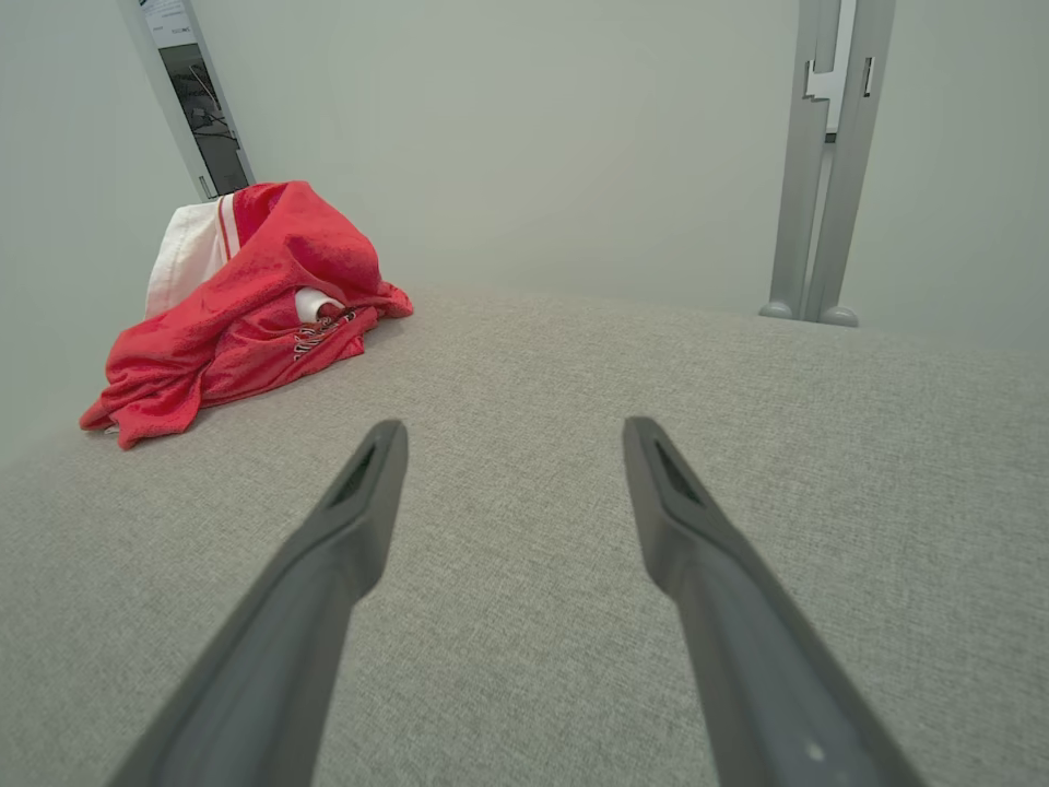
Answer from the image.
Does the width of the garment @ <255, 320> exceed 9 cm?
Yep
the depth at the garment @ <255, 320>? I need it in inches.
It's about 14.5 in away.
